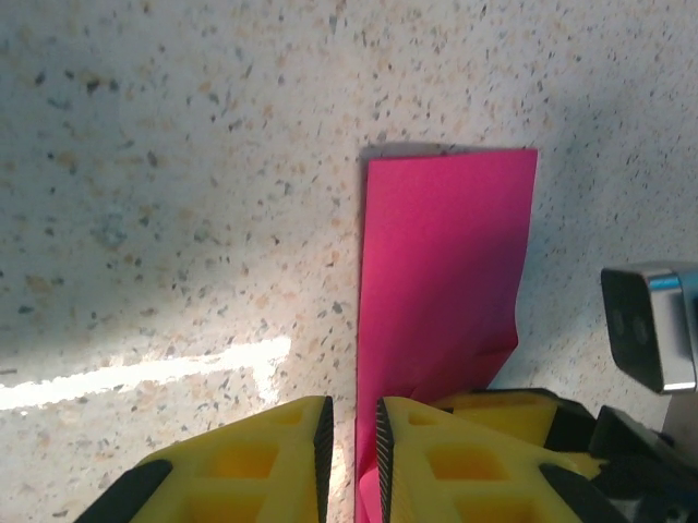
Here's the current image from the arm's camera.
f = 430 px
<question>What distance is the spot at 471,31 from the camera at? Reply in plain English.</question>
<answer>14.5 cm from the camera.</answer>
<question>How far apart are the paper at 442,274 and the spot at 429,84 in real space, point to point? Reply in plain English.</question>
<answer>I get 7.0 cm.</answer>
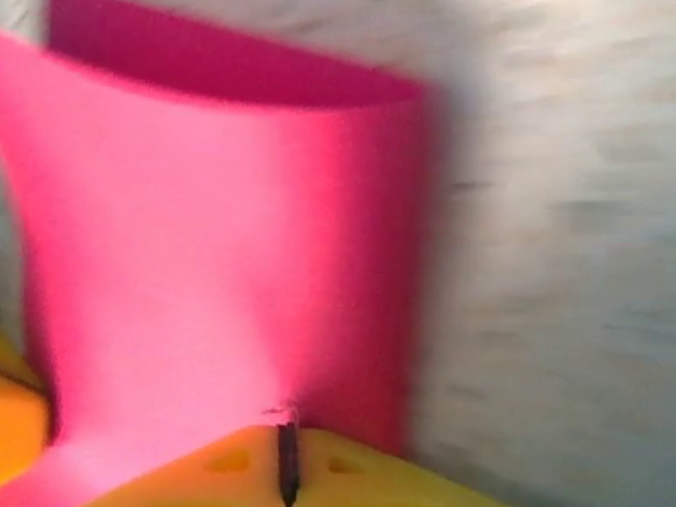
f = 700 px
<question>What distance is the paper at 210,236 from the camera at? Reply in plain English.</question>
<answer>9.9 cm from the camera.</answer>
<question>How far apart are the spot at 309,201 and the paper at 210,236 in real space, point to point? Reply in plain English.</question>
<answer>I get 2.2 cm.</answer>
